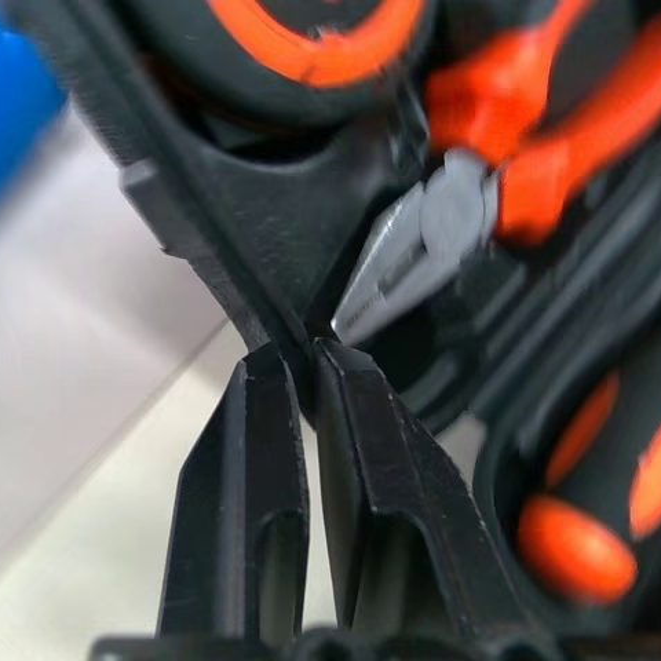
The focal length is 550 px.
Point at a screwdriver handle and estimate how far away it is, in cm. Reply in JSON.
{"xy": [555, 164], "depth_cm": 11.3}
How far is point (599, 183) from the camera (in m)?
0.125
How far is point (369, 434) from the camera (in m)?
0.069
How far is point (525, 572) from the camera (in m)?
0.102
